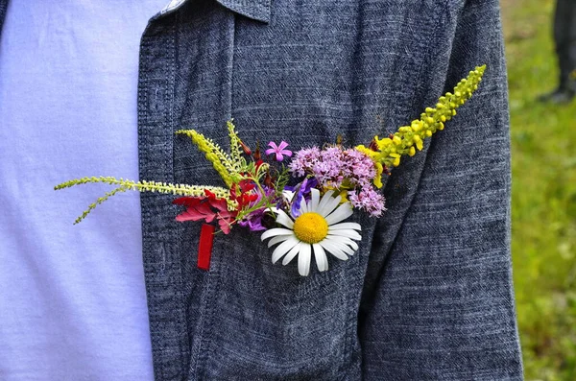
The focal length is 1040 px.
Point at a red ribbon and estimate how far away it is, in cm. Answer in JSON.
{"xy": [205, 246], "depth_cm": 78.3}
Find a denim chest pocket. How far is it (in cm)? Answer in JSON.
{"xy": [279, 315], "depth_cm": 78.2}
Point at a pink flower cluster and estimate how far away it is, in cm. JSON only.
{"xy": [342, 174], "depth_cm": 75.0}
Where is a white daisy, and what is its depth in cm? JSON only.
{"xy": [314, 233], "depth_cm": 74.5}
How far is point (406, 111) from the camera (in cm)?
78.6
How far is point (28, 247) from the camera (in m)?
0.820
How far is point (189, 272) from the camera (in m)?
0.800
